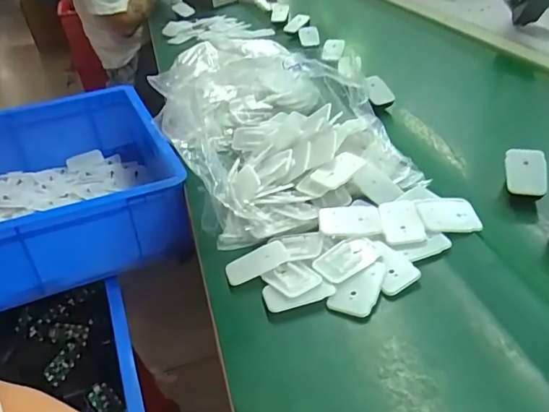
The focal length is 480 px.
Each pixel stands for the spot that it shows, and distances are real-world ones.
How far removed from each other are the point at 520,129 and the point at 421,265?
0.70 meters

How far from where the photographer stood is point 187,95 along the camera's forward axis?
24.87 inches

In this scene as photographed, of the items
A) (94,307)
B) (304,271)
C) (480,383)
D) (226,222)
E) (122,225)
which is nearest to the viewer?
(480,383)

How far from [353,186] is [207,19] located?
0.73 metres

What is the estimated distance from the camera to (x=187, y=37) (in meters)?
1.12

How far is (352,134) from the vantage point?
610 mm

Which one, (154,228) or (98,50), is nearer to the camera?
(154,228)

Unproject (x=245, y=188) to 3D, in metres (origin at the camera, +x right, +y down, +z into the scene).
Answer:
(-0.034, -0.021, 0.563)

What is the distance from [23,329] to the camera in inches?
28.13

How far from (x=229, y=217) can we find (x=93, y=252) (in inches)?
9.60

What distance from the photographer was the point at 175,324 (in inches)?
53.32

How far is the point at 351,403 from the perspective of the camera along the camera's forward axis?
38.4 centimetres

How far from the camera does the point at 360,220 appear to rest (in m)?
0.52

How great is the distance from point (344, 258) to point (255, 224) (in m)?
0.11

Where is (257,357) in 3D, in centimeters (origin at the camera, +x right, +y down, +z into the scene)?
(-1.5, 13.5, 43.0)

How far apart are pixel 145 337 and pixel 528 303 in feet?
3.65

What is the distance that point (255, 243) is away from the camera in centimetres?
53.8

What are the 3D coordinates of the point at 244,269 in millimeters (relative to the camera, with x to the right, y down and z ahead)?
(-32, 67, 511)

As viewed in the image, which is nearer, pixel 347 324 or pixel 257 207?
pixel 347 324

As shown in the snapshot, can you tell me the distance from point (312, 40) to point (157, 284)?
81.9 centimetres

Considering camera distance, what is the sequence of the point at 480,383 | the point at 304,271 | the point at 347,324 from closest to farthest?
the point at 480,383, the point at 347,324, the point at 304,271

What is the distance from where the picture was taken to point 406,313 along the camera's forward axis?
1.466 ft

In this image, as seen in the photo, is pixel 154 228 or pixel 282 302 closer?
pixel 282 302
